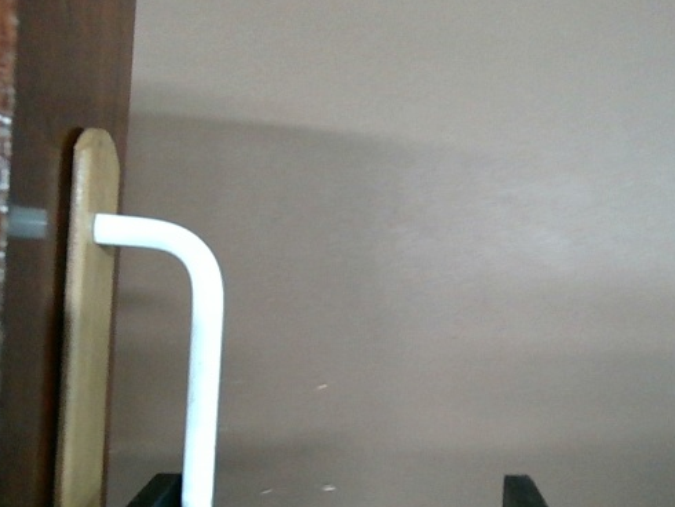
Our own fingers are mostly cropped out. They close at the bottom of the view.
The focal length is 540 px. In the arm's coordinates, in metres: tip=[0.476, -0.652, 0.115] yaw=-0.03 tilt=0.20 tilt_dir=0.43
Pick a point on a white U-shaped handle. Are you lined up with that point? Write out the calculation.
White U-shaped handle: pixel (199, 418)
Spot straight below the gripper: (319, 419)
Offset right in the image ≈ -0.039 m
Offset up in the image ≈ 0.034 m
Image right, in the arm's axes = (cos(yaw), sin(yaw)) = (cos(-0.03), sin(-0.03)) = (1.000, -0.030)
Image up, in the arm's axes = (-sin(yaw), cos(yaw)) = (0.030, 1.000)
Move = offset right × image right + offset up × image up = -0.039 × (1.000, -0.030) + 0.034 × (0.030, 1.000) = (-0.038, 0.035) m
New position = tip + move = (0.476, -0.652) + (-0.038, 0.035) = (0.438, -0.617) m
Length of the move = √((-0.038)² + 0.035²) = 0.052 m
Lined up (within 0.02 m)? 0.052 ≥ 0.02, so no
